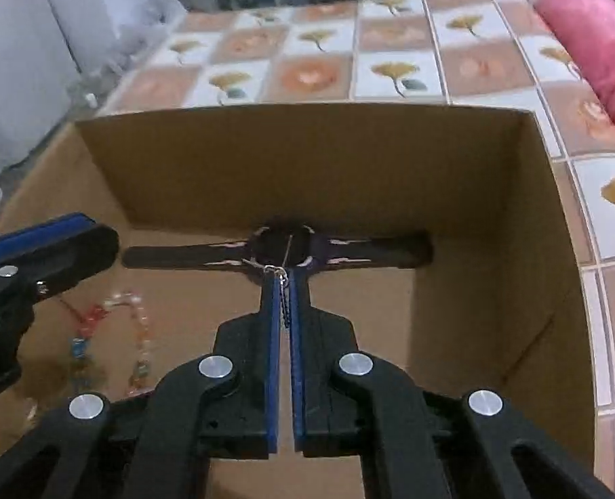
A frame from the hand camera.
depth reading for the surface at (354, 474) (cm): 20.3
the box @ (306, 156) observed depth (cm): 24.2
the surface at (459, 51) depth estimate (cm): 40.4
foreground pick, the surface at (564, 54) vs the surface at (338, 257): surface at (338, 257)
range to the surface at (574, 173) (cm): 27.4
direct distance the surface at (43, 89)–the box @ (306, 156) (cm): 155.6
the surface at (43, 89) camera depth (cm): 129.1
